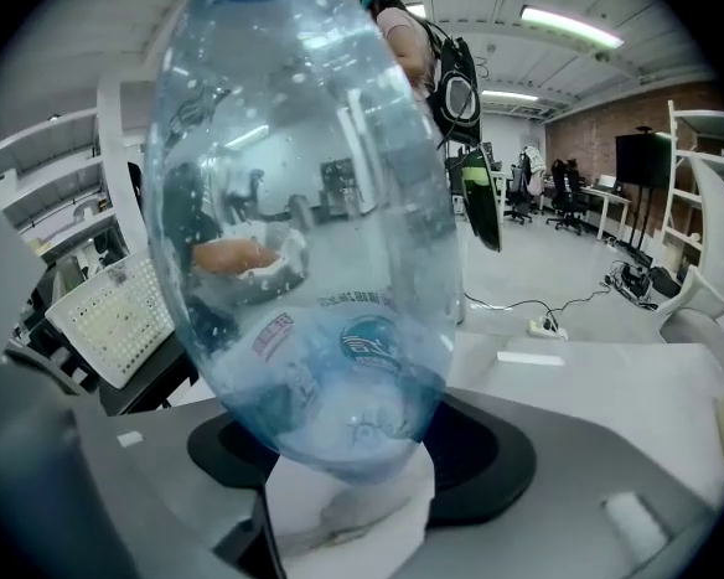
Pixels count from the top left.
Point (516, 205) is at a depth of 251.6 centimetres.
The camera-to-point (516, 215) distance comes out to 254.7 centimetres.
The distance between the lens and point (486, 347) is 69.3 centimetres.
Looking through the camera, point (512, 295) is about 96.6 centimetres away.
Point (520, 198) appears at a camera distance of 229.5 centimetres.
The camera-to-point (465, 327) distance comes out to 81.9 centimetres.
